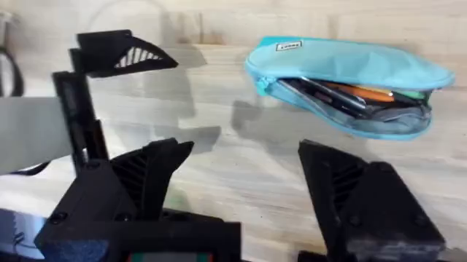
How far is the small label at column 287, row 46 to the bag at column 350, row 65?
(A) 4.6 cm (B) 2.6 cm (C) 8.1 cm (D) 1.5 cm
C
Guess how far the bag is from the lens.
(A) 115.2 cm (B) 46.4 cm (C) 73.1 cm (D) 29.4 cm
D
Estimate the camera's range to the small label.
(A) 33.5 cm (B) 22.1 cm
A
